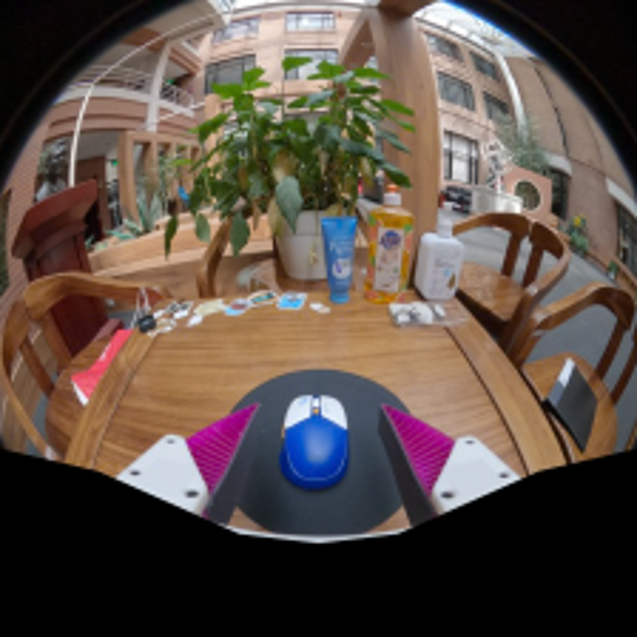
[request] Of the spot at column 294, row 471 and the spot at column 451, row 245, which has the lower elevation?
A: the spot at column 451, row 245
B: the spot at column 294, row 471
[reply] B
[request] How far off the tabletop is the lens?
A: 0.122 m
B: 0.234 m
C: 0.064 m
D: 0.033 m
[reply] B
